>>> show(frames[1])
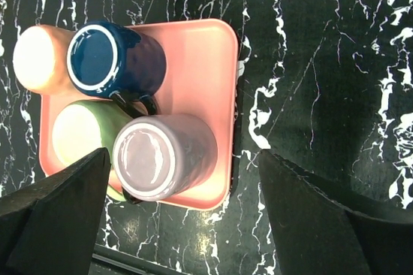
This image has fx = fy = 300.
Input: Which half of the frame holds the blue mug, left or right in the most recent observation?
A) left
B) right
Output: A)
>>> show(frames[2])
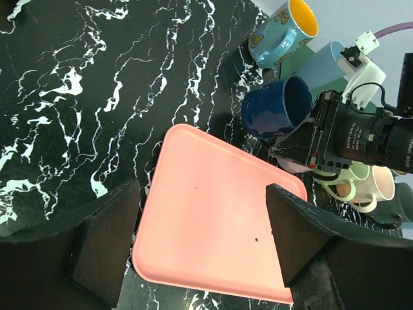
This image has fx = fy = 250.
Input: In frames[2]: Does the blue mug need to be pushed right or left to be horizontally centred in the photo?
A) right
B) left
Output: B)
